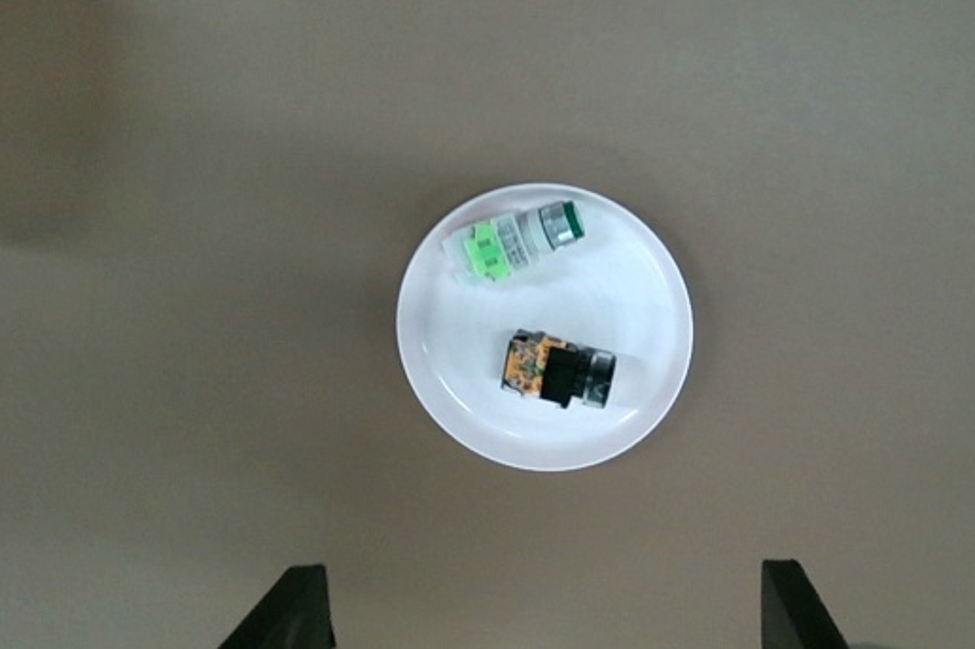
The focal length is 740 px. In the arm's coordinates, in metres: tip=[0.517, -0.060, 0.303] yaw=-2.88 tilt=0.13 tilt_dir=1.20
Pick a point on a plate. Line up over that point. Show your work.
Plate: pixel (608, 292)
Spot straight below the gripper: (609, 297)
Offset right in the image ≈ 0.000 m
Offset up in the image ≈ 0.003 m
Image right, in the arm's axes = (cos(yaw), sin(yaw)) = (cos(-2.88), sin(-2.88)) = (-0.966, -0.259)
Image up, in the arm's axes = (-sin(yaw), cos(yaw)) = (0.259, -0.966)
Move = offset right × image right + offset up × image up = 0.000 × (-0.966, -0.259) + 0.003 × (0.259, -0.966) = (0.001, -0.003) m
New position = tip + move = (0.517, -0.060) + (0.001, -0.003) = (0.518, -0.063) m
Distance to move = √(0.001² + (-0.003)²) = 0.003 m
Already lined up (within 0.02 m)? 0.003 < 0.02, so yes
